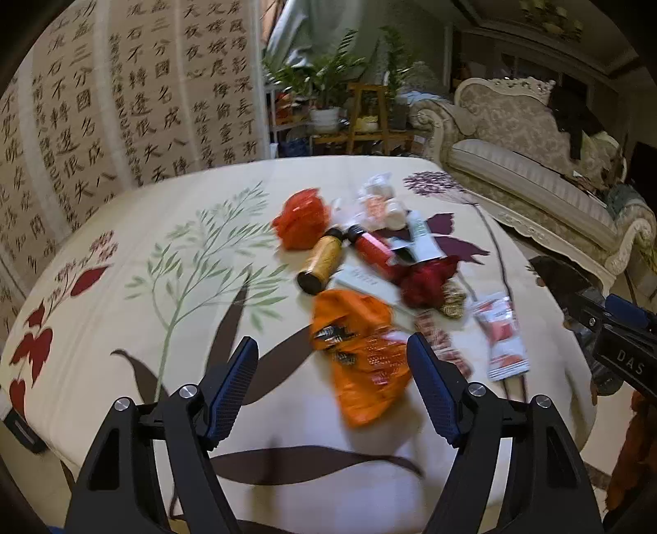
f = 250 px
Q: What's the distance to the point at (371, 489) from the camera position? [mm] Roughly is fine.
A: 96
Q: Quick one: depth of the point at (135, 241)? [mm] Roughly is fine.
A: 268
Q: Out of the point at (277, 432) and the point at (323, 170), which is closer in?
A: point at (277, 432)
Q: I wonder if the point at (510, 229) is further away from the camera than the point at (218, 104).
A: yes
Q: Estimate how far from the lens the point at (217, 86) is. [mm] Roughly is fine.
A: 686
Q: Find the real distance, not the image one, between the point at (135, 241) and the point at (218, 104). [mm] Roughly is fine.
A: 791
